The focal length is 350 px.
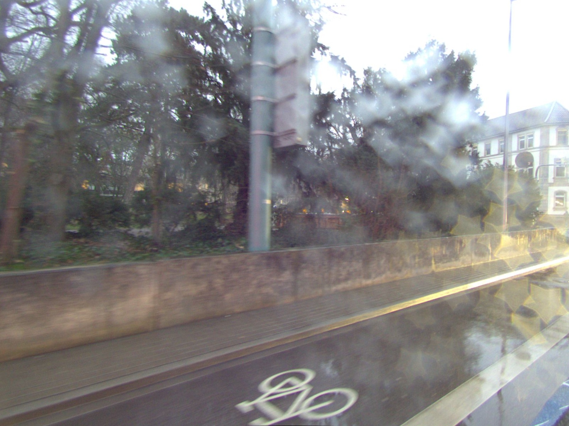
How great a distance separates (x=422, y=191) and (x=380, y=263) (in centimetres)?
626

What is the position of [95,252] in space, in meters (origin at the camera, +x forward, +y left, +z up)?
(9.07, 4.80, -0.97)

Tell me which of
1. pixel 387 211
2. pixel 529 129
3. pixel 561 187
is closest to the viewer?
pixel 387 211

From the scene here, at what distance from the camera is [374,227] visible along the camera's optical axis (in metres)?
8.79

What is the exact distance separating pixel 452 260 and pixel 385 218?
6.34 ft

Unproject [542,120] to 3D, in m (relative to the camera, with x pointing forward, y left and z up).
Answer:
(44.10, -32.72, 11.30)

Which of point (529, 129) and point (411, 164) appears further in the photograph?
point (529, 129)

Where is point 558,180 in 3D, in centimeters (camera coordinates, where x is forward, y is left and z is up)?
(4291, -3385, 381)

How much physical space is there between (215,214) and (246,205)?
2.45 metres

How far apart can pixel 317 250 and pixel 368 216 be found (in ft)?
5.39

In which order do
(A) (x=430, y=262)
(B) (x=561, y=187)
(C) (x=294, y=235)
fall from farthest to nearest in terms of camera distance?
(B) (x=561, y=187), (C) (x=294, y=235), (A) (x=430, y=262)

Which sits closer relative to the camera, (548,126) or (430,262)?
(430,262)

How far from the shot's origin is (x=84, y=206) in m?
12.2

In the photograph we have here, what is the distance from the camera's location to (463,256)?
9026mm

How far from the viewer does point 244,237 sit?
39.0 ft

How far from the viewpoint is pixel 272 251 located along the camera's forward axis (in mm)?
7421

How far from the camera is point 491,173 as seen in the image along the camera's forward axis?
1494 centimetres

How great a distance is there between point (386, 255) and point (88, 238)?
996cm

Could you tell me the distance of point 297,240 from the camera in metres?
11.9

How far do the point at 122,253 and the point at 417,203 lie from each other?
30.4 ft

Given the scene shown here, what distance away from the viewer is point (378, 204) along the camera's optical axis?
9712 mm

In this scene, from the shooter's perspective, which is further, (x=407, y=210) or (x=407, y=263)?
(x=407, y=210)

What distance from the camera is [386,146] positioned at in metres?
12.1
